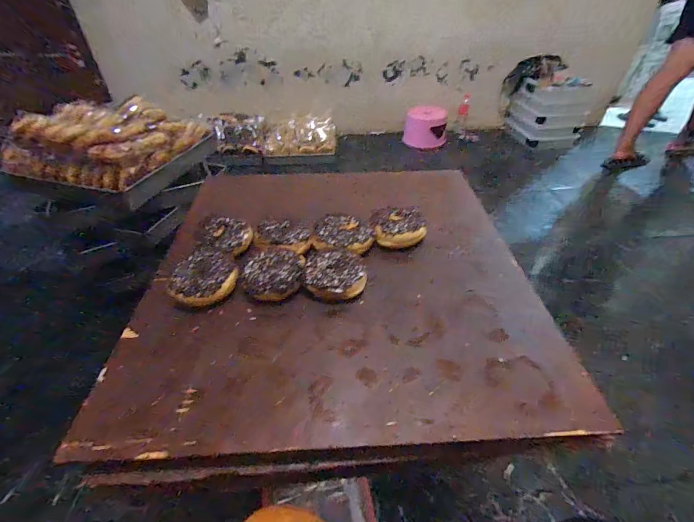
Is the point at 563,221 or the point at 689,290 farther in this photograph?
the point at 563,221

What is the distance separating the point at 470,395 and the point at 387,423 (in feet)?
0.336

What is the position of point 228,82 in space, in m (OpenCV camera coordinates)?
(-0.701, -1.060, 1.988)

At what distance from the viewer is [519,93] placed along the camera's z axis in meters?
1.958

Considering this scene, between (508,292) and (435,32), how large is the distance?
200.1cm

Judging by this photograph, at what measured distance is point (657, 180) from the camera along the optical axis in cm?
174.5

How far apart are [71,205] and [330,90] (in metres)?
1.631

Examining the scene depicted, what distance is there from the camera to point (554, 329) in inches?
17.45

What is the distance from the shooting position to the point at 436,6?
1.859 m

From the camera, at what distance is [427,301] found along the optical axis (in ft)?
1.576

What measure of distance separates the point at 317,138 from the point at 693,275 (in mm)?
1662

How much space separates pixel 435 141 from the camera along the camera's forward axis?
1977 mm

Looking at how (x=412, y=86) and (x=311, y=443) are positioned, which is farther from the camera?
(x=412, y=86)

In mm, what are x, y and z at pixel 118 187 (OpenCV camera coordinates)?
(-562, -181, 825)

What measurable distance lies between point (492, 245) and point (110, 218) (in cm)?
88.2

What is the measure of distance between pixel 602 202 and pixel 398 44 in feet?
4.512

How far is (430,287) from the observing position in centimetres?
50.3

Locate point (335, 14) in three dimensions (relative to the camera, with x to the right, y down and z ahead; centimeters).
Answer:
(-6.2, -133.2, 180.5)

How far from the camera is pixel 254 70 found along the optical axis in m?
1.951

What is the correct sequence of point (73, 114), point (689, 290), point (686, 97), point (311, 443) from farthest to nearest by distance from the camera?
point (686, 97)
point (689, 290)
point (73, 114)
point (311, 443)

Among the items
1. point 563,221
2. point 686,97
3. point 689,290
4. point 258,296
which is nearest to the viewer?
point 258,296

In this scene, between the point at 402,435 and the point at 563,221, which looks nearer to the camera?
the point at 402,435

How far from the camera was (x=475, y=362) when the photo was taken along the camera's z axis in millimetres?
409
